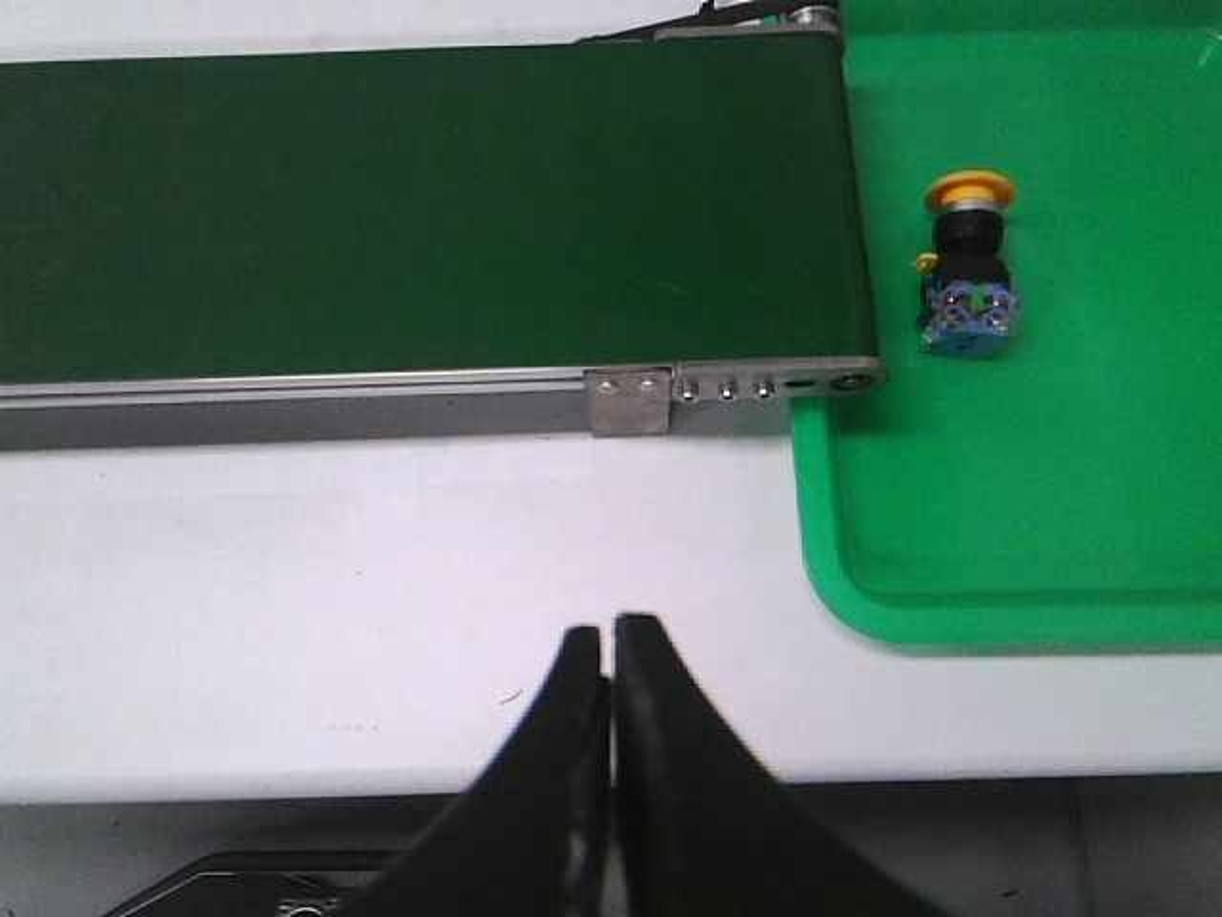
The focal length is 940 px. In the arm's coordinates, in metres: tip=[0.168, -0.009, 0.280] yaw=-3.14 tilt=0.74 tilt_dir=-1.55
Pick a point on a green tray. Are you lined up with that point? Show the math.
Green tray: pixel (1024, 495)
Going straight down, the gripper lands at: (640, 778)
Error right in the image ≈ 0.160 m
Error up in the image ≈ 0.108 m
Image right, in the arm's axes = (cos(yaw), sin(yaw)) = (cos(-3.14), sin(-3.14)) = (-1.000, -0.002)
Image up, in the arm's axes = (-sin(yaw), cos(yaw)) = (0.002, -1.000)
Move = error right · image right + error up · image up = 0.160 · (-1.000, -0.002) + 0.108 · (0.002, -1.000) = (-0.160, -0.108) m
Goal = tip + move = (0.168, -0.009) + (-0.160, -0.108) = (0.008, -0.117) m
Distance to move = √((-0.160)² + (-0.108)²) = 0.193 m
Lined up (within 0.02 m)? 0.193 ≥ 0.02, so no
